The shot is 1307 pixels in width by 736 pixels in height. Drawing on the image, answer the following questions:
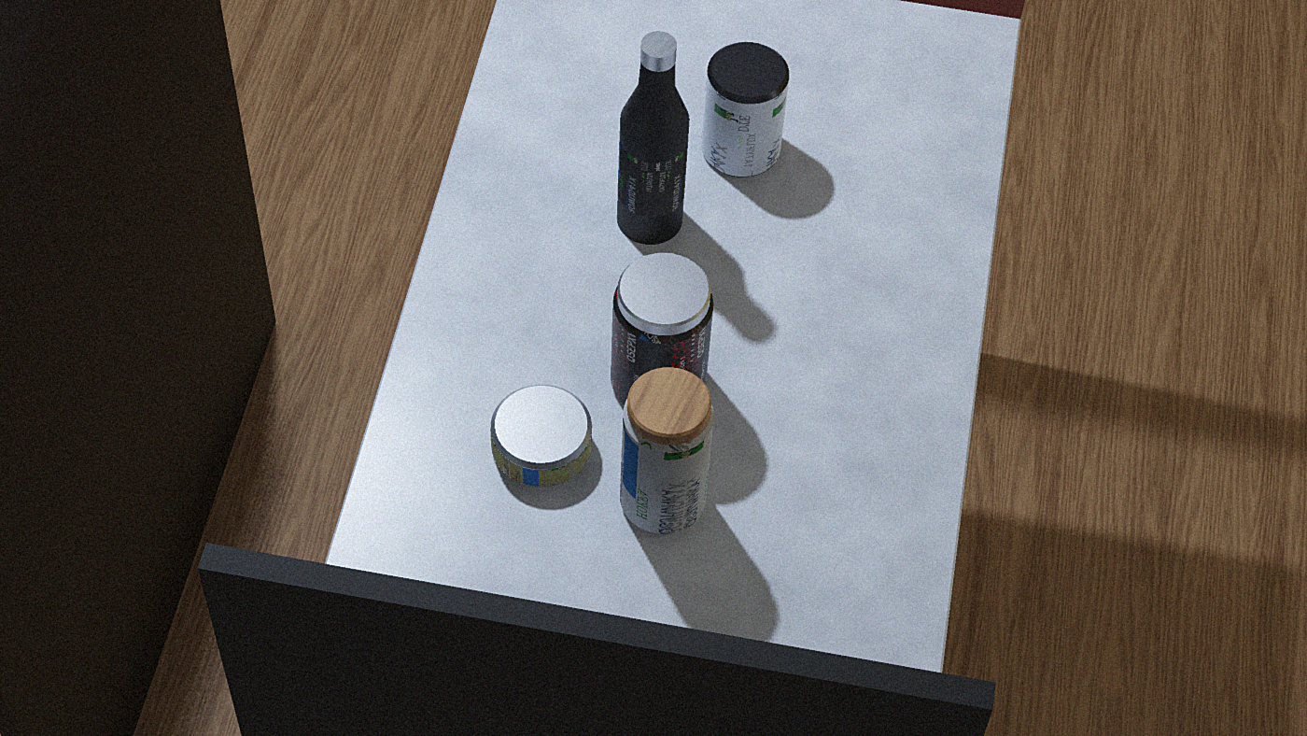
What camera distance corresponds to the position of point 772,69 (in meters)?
2.029

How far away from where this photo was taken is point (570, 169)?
2097 mm

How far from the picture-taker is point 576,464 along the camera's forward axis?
189.0 centimetres

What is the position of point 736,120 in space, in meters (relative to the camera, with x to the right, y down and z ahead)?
(0.074, -0.221, 2.031)

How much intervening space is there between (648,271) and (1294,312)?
1395 millimetres

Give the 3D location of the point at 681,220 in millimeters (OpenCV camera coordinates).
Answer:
(26, -133, 2058)

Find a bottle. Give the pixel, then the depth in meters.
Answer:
(653,148), 1.940 meters

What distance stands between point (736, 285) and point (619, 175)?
0.144 meters

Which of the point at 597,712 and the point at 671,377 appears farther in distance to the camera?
the point at 671,377

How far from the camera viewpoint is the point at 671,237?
2.054 m

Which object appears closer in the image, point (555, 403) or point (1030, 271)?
point (555, 403)

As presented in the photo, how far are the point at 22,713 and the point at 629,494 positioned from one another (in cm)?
71.2

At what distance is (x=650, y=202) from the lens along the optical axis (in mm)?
2000

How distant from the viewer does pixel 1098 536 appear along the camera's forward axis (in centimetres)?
276.9

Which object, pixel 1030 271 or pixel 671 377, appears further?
pixel 1030 271

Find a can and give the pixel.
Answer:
(541,435)

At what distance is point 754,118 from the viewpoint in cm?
202.7

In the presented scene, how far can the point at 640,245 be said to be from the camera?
80.69 inches

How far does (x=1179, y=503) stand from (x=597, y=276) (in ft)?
3.513
